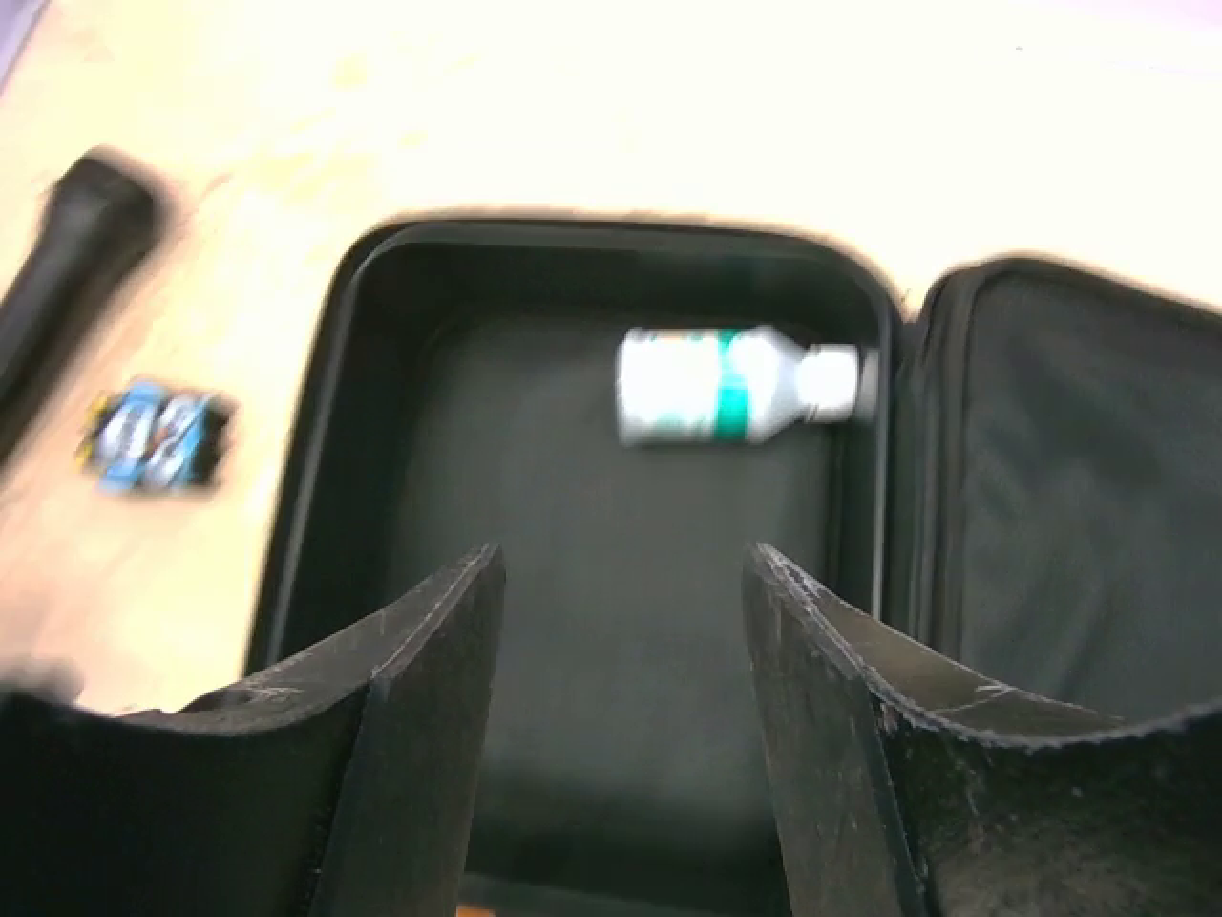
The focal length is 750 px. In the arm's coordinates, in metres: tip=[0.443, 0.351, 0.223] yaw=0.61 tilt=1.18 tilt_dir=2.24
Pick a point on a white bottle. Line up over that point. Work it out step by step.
White bottle: pixel (690, 386)
Where the gripper would land: (682, 641)
Error right in the picture ≈ 0.009 m
Error up in the picture ≈ 0.100 m
Picture right, in the arm's axes = (cos(yaw), sin(yaw)) = (cos(0.61), sin(0.61)) = (0.820, 0.573)
Picture up, in the arm's axes = (-sin(yaw), cos(yaw)) = (-0.573, 0.820)
Move = error right * picture right + error up * picture up = 0.009 * (0.820, 0.573) + 0.100 * (-0.573, 0.820) = (-0.050, 0.087) m
Goal = tip + move = (0.443, 0.351) + (-0.050, 0.087) = (0.393, 0.438) m
Length of the move = sqrt((-0.050)^2 + 0.087^2) = 0.100 m
Lined up already (within 0.02 m)? 0.100 >= 0.02, so no
